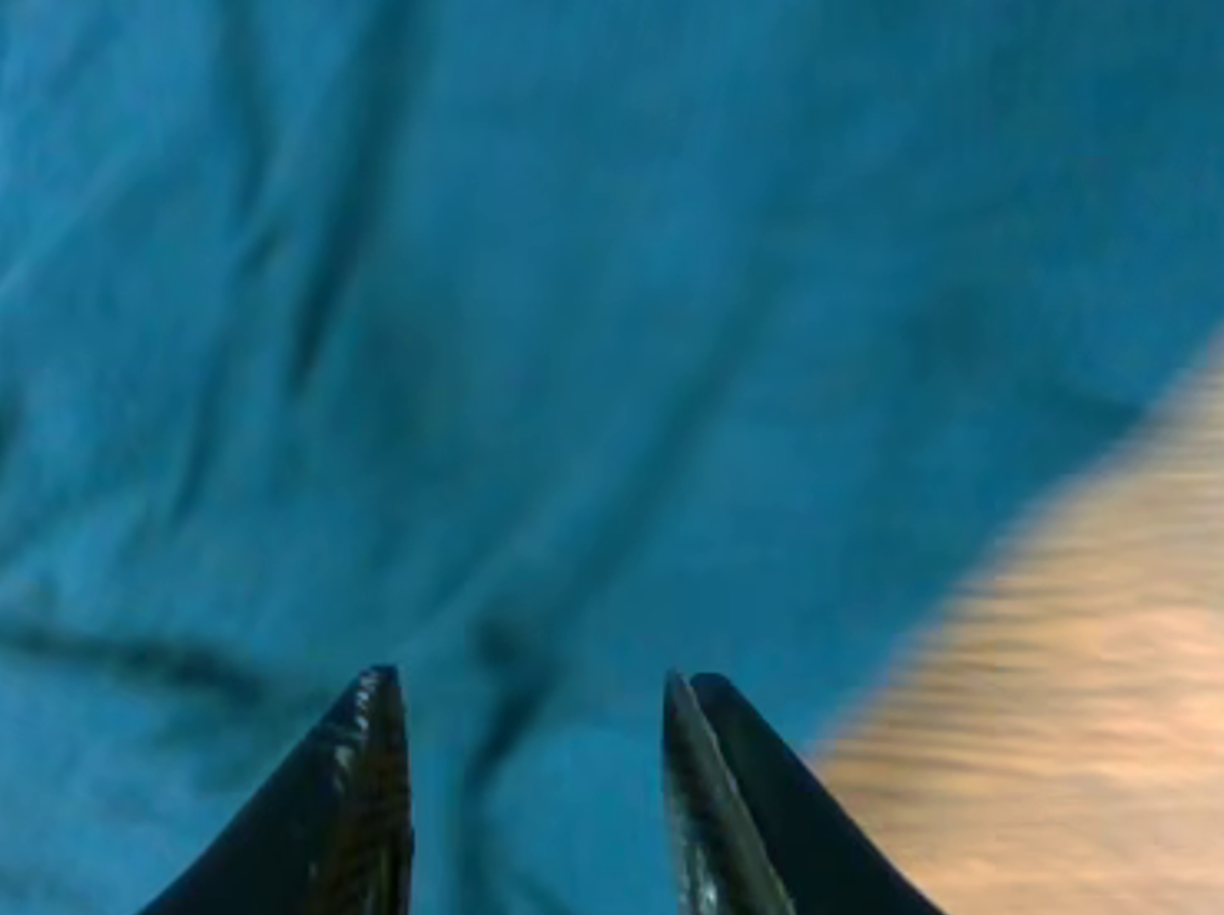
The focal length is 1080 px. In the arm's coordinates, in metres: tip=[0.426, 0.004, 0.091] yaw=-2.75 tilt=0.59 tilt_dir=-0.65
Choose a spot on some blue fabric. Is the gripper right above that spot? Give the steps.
Blue fabric: at (648, 134)
Where the gripper would land: (743, 564)
Error right in the image: about -0.016 m
Error up in the image: about 0.078 m
Image right, in the arm's axes = (cos(yaw), sin(yaw)) = (cos(-2.75), sin(-2.75)) = (-0.924, -0.382)
Image up, in the arm's axes = (-sin(yaw), cos(yaw)) = (0.382, -0.924)
Move = error right * image right + error up * image up = -0.016 * (-0.924, -0.382) + 0.078 * (0.382, -0.924) = (0.045, -0.066) m
New position = tip + move = (0.426, 0.004) + (0.045, -0.066) = (0.471, -0.062) m
Distance to move = sqrt(0.045^2 + (-0.066)^2) = 0.080 m
Lined up (within 0.02 m)? 0.080 >= 0.02, so no
